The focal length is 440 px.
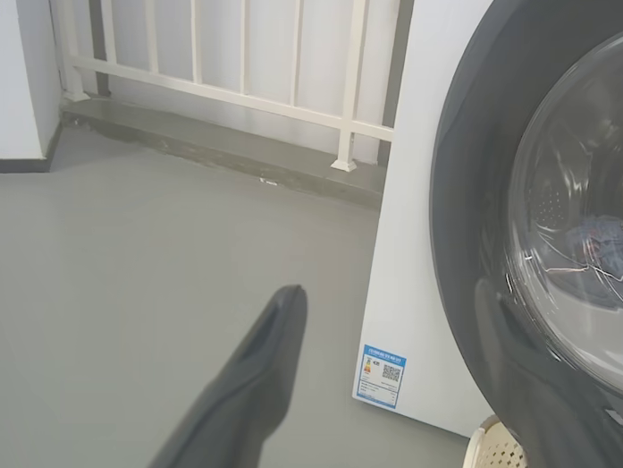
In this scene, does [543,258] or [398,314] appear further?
[398,314]

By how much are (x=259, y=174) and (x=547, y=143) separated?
1.18 meters

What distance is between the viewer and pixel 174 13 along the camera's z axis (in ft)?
5.05

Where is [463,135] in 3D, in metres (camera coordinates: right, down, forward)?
(0.159, -0.104, 0.442)

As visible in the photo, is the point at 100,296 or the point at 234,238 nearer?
the point at 100,296

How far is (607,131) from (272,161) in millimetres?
1155

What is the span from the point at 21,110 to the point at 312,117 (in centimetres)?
82.9

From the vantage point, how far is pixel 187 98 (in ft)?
5.63

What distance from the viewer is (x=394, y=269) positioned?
576 millimetres

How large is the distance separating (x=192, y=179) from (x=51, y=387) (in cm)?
88.4

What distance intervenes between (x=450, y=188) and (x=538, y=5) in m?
0.20

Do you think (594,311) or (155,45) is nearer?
(594,311)

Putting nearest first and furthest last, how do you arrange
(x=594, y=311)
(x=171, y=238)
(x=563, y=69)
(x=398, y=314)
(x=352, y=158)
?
(x=563, y=69) → (x=594, y=311) → (x=398, y=314) → (x=171, y=238) → (x=352, y=158)

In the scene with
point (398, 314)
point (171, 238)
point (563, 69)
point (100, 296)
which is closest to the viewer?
point (563, 69)

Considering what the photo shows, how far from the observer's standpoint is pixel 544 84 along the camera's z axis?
41.0 centimetres

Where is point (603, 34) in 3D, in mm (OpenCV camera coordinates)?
(273, -191, 367)

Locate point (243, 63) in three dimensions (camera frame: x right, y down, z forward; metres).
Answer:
(-0.208, -0.542, 1.467)

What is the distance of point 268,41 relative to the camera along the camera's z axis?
4.671ft

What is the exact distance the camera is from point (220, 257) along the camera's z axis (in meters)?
1.11

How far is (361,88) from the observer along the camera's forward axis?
53.67 inches

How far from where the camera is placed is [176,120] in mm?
1745

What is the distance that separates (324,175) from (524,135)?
99.3 centimetres

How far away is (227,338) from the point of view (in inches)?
33.61
